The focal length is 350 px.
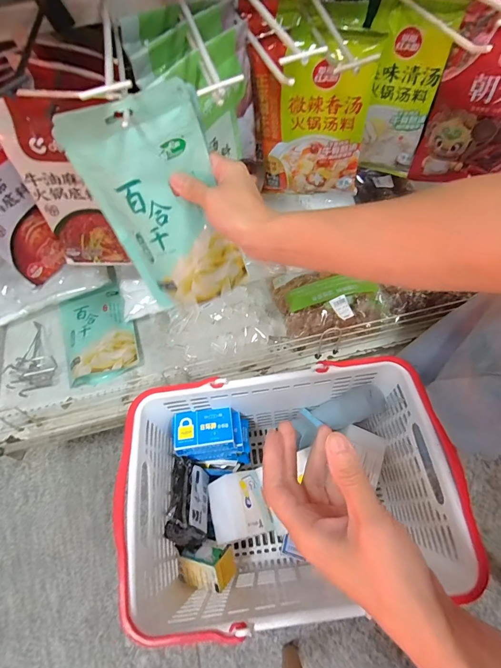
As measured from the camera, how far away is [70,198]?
1.400ft

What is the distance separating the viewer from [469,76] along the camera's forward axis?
439 mm

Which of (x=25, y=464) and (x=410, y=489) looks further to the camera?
(x=25, y=464)

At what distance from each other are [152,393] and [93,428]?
0.160 m

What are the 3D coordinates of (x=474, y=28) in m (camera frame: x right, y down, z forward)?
(0.260, -0.354, 0.405)

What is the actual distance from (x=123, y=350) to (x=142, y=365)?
0.137ft

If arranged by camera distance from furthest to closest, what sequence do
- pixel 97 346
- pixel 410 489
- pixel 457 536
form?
pixel 97 346 > pixel 410 489 > pixel 457 536

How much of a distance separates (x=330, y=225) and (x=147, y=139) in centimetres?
20.0

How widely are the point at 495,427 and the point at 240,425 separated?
372 millimetres

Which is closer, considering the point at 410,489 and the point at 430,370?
the point at 430,370

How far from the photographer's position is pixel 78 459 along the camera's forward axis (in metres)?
0.721

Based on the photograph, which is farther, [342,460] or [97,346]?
[97,346]

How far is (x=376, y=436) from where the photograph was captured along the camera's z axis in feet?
1.982

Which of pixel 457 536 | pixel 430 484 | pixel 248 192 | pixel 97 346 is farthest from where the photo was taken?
pixel 97 346

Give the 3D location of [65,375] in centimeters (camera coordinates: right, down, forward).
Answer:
(-33.0, 7.4, 62.3)

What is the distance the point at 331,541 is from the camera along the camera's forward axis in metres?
0.227

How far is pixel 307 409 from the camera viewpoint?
645 millimetres

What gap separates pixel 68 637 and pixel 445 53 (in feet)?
3.374

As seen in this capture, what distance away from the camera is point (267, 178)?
0.554 m

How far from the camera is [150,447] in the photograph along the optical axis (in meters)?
0.542

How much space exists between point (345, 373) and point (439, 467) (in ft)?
0.576

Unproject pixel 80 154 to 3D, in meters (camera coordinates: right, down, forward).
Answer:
(-0.170, -0.179, 0.349)

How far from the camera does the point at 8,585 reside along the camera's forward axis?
0.624 meters
